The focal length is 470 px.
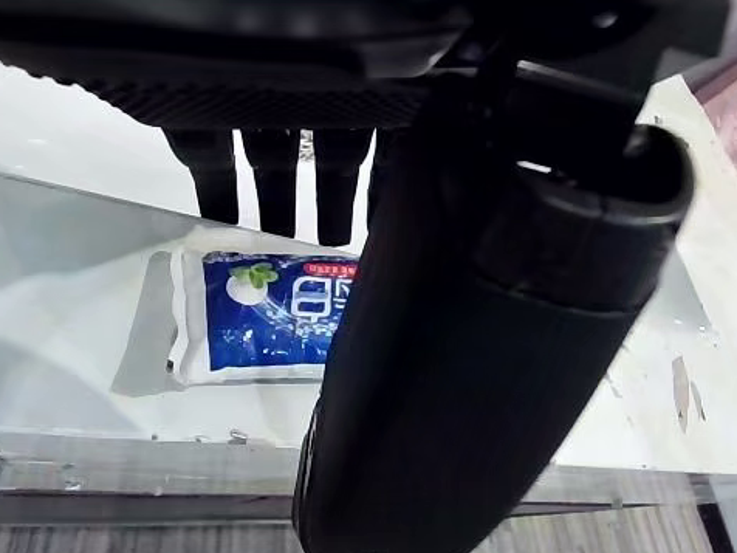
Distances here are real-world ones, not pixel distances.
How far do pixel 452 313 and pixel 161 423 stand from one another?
129mm

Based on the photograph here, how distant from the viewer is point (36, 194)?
0.164 m

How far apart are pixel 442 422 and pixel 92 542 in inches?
37.89

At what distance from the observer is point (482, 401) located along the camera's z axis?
0.062m

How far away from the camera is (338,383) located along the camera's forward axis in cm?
7.2

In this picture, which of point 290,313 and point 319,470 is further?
point 290,313

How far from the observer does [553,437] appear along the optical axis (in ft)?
0.218

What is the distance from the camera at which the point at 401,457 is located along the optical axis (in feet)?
0.225

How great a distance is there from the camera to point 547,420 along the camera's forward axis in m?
0.064

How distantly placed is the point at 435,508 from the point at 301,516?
1.13 inches

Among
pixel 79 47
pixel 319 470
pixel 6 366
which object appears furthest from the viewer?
pixel 6 366

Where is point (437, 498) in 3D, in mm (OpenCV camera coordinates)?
(10, 34, 73)

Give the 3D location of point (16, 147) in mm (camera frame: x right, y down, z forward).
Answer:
(-139, -51, 178)

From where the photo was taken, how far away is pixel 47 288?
152mm

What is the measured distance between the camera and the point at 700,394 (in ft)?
0.927

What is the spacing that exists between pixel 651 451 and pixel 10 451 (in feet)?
0.907

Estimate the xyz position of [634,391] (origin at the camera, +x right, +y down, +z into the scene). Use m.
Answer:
(0.140, 0.061, 0.257)

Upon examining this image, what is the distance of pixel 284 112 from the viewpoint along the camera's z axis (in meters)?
0.071

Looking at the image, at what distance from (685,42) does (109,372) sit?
16.4cm

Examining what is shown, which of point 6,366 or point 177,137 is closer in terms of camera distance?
point 177,137

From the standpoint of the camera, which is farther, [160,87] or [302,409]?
[302,409]

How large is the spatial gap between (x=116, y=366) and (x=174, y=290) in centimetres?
3.3

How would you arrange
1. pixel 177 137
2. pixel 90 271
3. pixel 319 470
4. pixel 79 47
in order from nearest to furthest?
pixel 79 47 → pixel 319 470 → pixel 177 137 → pixel 90 271
